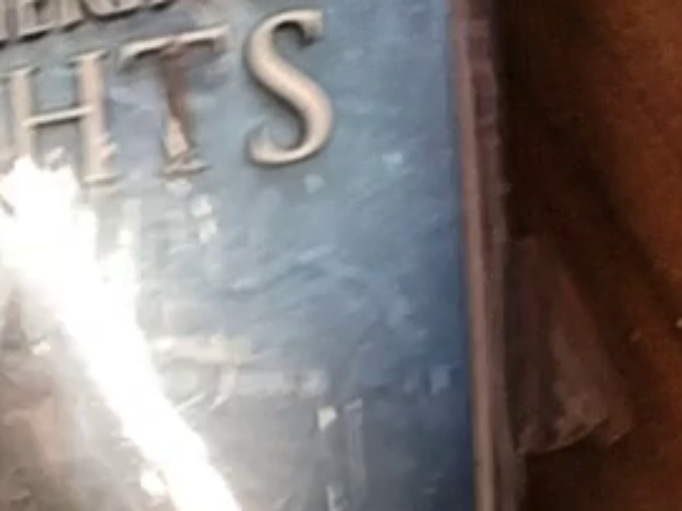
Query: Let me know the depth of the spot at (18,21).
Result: Somewhere near 4.2 inches.
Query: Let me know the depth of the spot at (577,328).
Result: Somewhere near 4.4 inches.
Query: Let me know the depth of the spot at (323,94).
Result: Somewhere near 3.7 inches.
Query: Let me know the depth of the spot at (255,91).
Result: Somewhere near 3.8 inches.
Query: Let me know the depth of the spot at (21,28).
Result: Somewhere near 4.2 inches.
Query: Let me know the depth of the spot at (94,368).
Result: Somewhere near 4.2 inches.
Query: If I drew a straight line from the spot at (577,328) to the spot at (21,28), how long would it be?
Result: It's about 3.3 inches.
